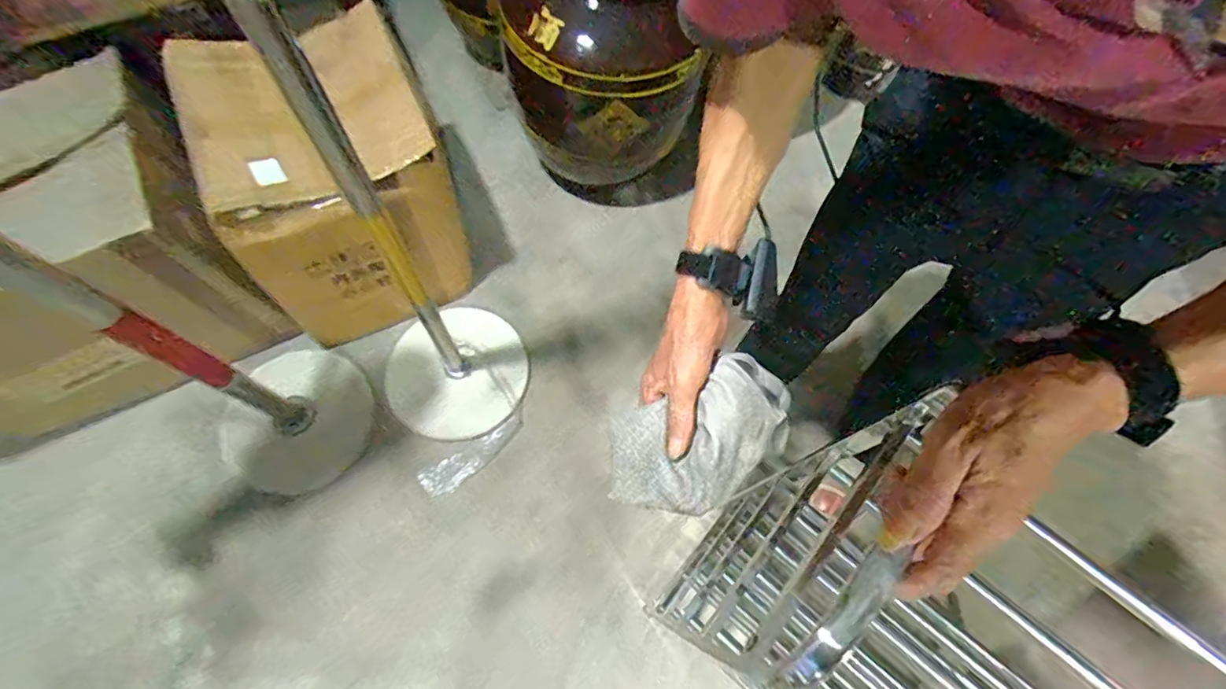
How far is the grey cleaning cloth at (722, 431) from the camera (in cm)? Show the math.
Edges: (610, 495), (788, 389)
Actual size ≈ 17.3 cm
Size in pixels = √((788 − 610)² + (495 − 389)²) = 207 px
Focal length ≈ 540 px
Depth = focal length × actual size / size in pixels = 540 × 17.3 / 207 = 45.1 cm
